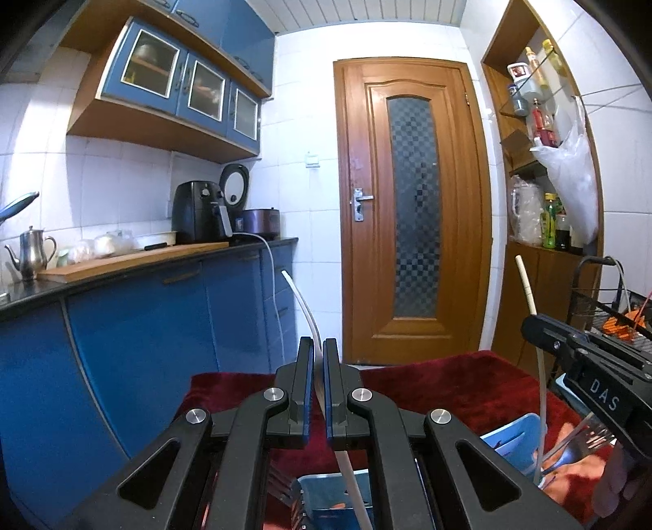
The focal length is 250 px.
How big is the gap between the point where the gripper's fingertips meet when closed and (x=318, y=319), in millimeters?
1410

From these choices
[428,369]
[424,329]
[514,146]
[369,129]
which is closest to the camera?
[428,369]

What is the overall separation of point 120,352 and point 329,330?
1.225 meters

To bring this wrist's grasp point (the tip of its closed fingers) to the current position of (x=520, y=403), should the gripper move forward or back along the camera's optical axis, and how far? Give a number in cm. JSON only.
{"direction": "forward", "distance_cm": 12.4}

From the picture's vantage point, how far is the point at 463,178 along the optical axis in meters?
1.137

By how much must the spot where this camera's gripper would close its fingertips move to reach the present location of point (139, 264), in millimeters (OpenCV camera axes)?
(-415, -68, 340)

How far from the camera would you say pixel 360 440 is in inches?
2.59

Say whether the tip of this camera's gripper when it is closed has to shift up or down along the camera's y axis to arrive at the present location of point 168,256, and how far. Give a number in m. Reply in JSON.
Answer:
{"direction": "up", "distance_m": 0.092}

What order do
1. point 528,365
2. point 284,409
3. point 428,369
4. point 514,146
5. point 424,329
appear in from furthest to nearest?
point 424,329
point 514,146
point 528,365
point 428,369
point 284,409

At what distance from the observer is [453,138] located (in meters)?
1.099

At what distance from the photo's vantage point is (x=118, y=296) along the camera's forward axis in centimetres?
42.6

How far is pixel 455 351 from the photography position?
1.320 m

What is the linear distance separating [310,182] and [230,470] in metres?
1.452

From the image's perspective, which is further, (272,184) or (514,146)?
(272,184)

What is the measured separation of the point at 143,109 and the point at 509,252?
168.0 centimetres

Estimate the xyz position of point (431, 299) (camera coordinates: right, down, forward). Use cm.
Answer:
(62.5, 11.5, 132.3)

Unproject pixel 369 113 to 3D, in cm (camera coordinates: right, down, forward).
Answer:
(27.7, -92.7, 117.7)

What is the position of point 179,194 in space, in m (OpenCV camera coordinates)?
(-0.617, -0.369, 0.935)

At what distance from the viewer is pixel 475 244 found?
1191 mm

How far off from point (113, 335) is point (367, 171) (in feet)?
4.302

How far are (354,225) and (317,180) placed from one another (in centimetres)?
33.7

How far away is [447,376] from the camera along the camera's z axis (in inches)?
14.65

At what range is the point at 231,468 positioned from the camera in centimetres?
4.6

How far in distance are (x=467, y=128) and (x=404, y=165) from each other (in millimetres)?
476

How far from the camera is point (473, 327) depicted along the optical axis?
1268mm

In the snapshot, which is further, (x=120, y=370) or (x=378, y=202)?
(x=378, y=202)

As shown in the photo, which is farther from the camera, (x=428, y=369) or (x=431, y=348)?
(x=431, y=348)
